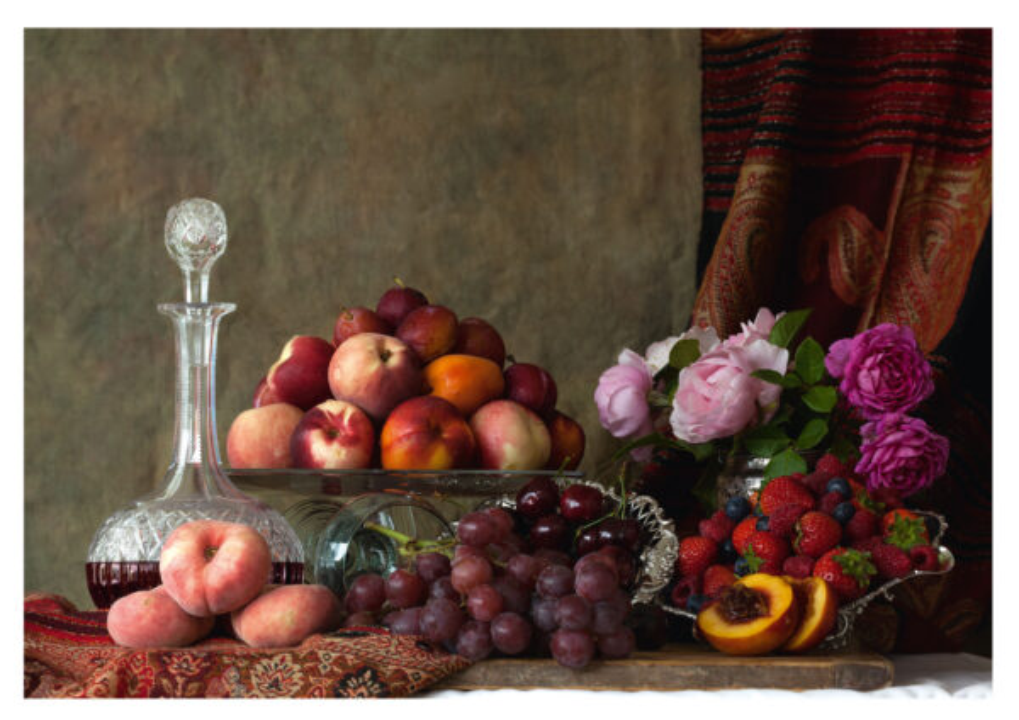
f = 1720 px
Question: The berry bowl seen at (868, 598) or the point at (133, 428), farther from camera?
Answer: point at (133, 428)

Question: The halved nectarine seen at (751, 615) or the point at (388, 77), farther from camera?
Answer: point at (388, 77)

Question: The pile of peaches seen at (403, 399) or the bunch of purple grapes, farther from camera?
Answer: pile of peaches

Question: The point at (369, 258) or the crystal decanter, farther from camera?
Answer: point at (369, 258)

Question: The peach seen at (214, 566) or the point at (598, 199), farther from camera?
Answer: point at (598, 199)

